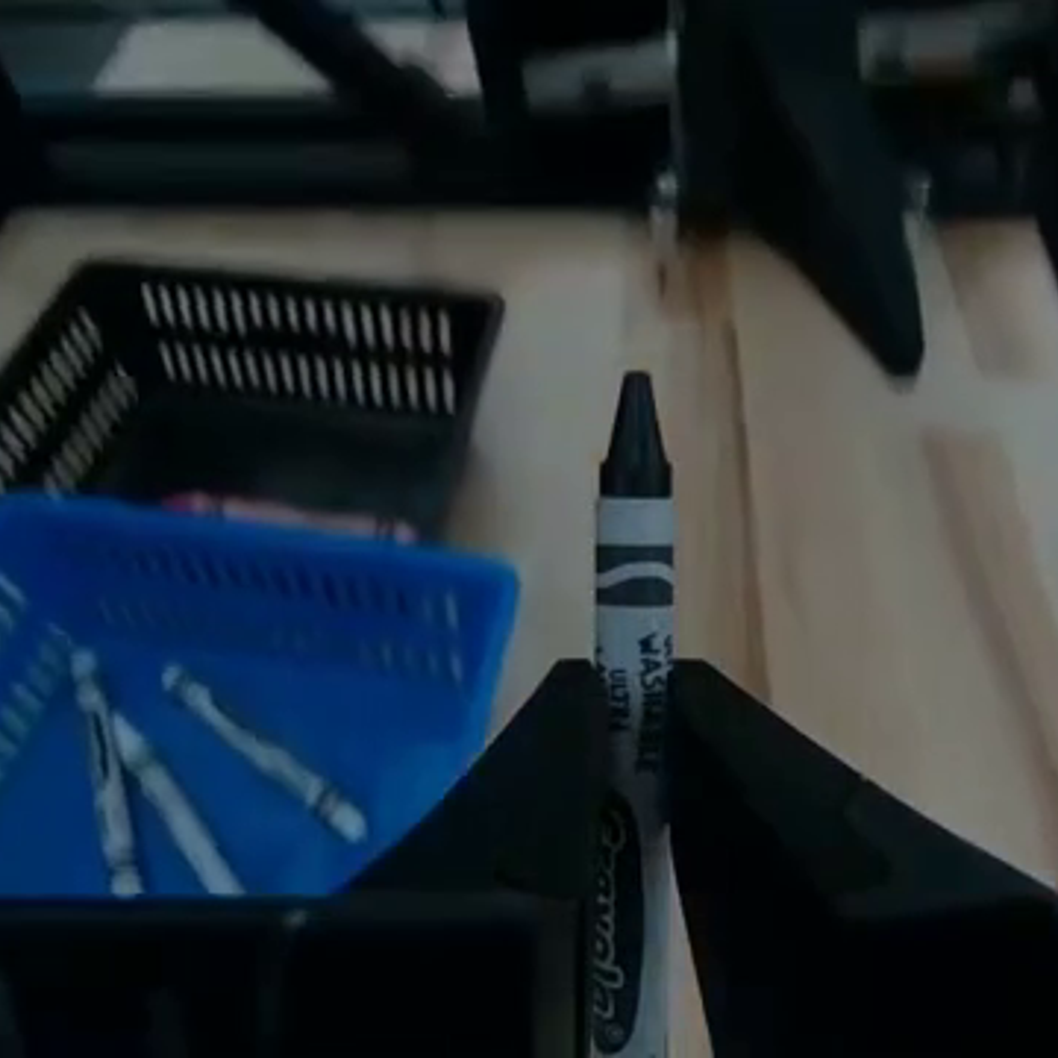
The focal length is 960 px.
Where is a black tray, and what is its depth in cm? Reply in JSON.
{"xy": [230, 383], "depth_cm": 36.0}
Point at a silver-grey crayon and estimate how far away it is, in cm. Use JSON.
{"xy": [627, 603], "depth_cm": 10.0}
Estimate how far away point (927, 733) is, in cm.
27.9
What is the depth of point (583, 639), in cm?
30.1
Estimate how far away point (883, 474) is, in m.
0.34
